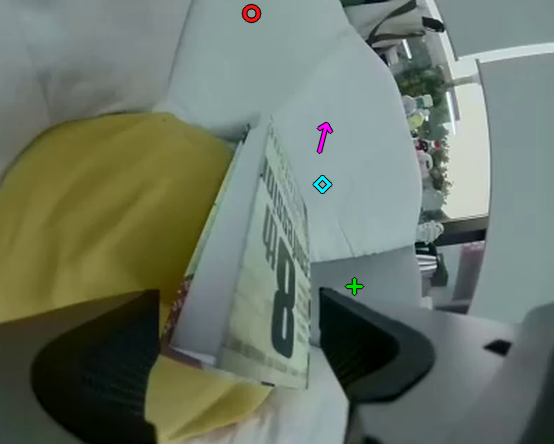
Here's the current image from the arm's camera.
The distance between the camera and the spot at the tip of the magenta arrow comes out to 34 cm.
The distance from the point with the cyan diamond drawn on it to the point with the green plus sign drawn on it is 21 cm.
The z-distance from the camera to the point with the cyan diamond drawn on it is 38 cm.
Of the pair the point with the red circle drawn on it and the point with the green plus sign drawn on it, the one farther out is the point with the green plus sign drawn on it.
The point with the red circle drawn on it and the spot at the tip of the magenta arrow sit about 21 cm from each other.
